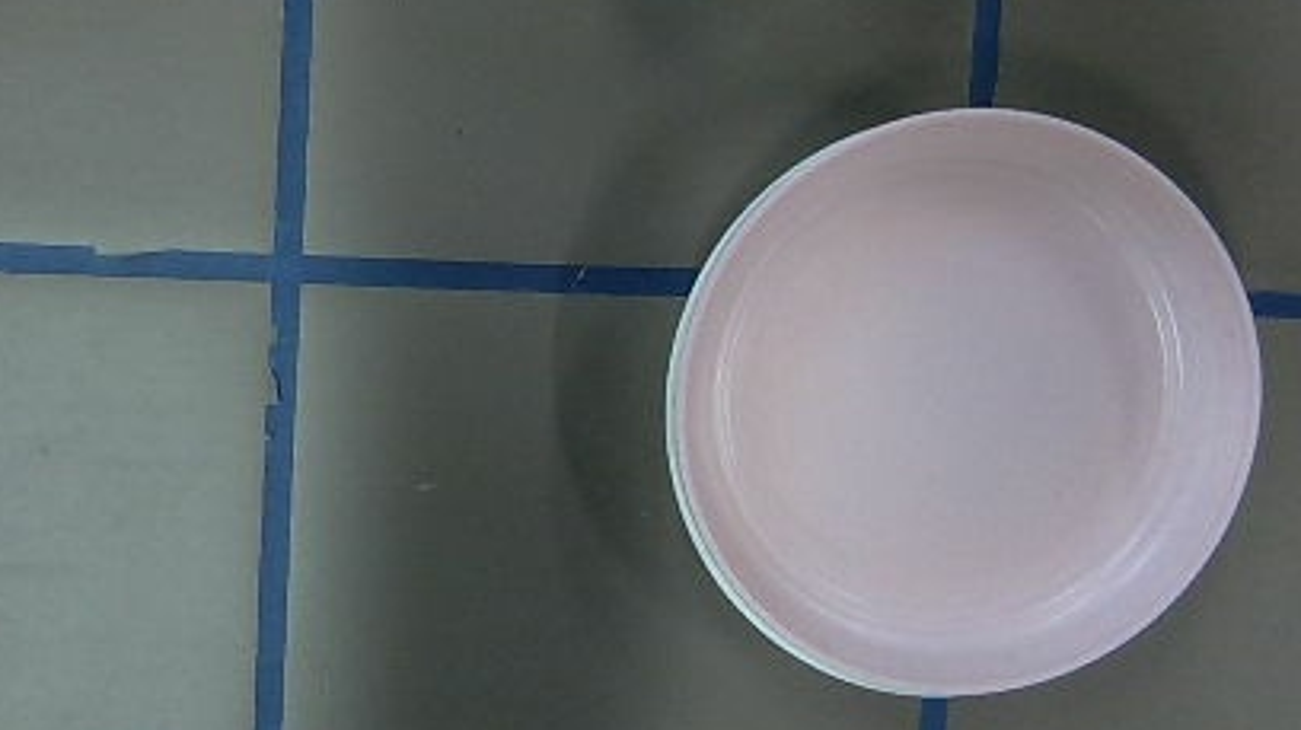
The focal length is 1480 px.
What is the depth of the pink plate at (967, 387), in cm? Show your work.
True span ≈ 20.5 cm
Edge pixels: (668, 401), (1257, 401)
Apparent span = 1257 - 668 = 589 px
Distance from the camera = focal length × true span / apparent span = 1480 × 20.5 / 589 = 51.5 cm
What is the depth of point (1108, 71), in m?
0.533
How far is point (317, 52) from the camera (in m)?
0.506
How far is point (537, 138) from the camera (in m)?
0.515
